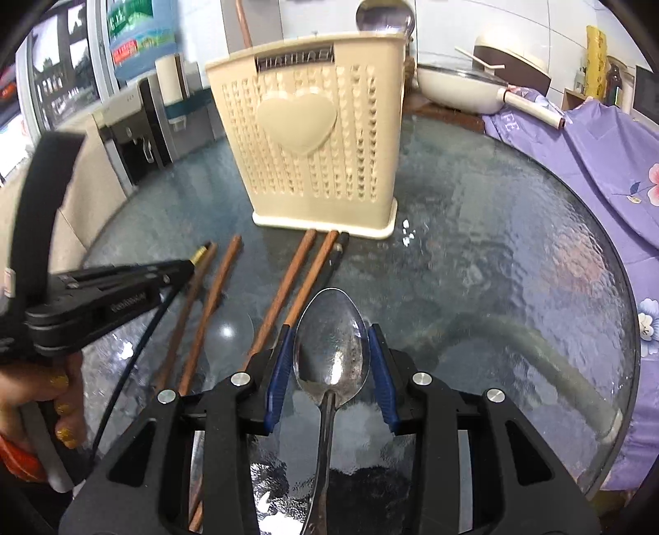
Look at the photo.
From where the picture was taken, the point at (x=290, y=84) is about 0.129 m away.
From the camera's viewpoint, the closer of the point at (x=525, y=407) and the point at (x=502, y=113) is the point at (x=525, y=407).
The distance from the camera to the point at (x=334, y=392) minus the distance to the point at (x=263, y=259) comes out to -0.103 m.
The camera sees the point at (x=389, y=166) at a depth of 0.163 m.
